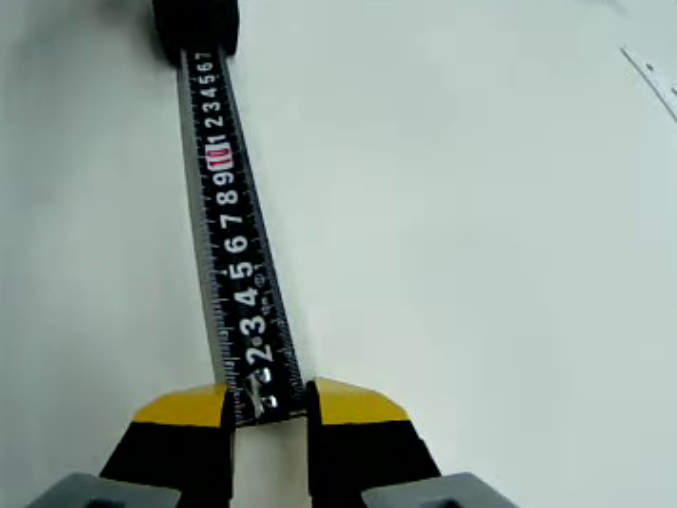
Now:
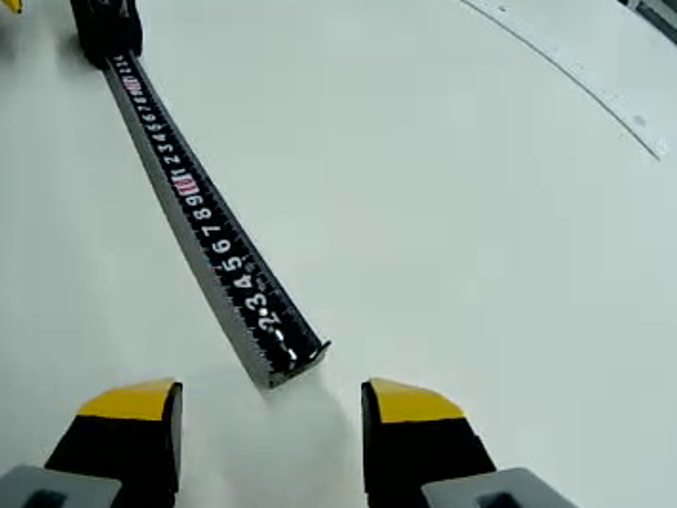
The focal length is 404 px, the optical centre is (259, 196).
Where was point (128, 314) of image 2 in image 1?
hidden
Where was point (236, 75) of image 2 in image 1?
[358, 121]
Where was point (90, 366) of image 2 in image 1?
hidden
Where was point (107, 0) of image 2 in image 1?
out of view
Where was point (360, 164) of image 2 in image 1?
[491, 321]
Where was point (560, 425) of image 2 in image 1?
out of view
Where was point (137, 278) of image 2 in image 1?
hidden
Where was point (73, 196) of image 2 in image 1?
[95, 267]
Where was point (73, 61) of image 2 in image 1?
[145, 42]
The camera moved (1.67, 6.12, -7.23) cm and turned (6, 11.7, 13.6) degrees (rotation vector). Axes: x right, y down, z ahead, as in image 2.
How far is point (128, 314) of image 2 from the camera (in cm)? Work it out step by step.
Same point in image 1: hidden, so can't triangulate
Depth ≈ 16.4 cm
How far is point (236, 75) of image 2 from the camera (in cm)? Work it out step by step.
Same point in image 1: (358, 121)
Lens distortion: small
Without the rotation = (358, 121) rotated by (-6, -11.7, -13.6) degrees = (259, 154)
Shift in y = 154 − 75 = 79 px
Pixels from centre = 154 − 196 = -42 px
Depth = (focal length × move down − pixels from centre × move ahead) ÷ shift = (404 × 6.12 − (-42) × (-7.23)) ÷ 79 = (2472.48 − 303.66) ÷ 79 = 2168.82 ÷ 79 = 27.5 cm
